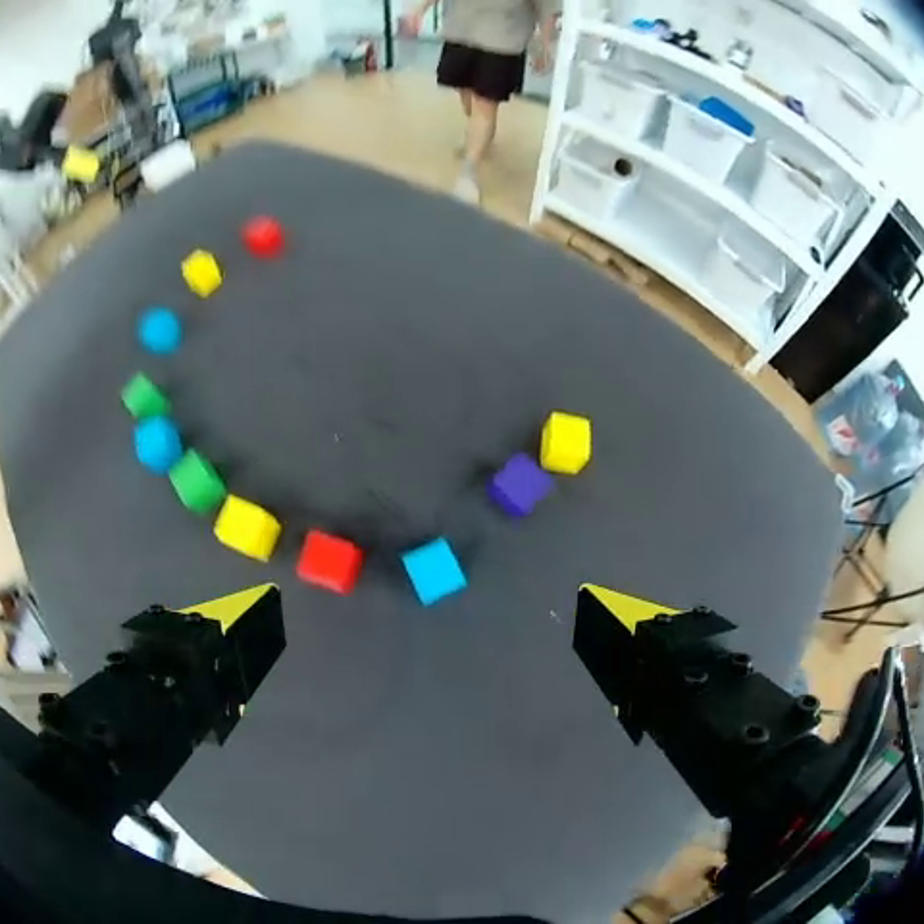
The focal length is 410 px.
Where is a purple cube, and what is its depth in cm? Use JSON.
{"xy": [520, 486], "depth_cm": 27.0}
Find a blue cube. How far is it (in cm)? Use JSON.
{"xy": [434, 572], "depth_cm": 24.4}
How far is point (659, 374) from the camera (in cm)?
35.0
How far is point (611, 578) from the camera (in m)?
0.272
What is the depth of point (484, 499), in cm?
29.6
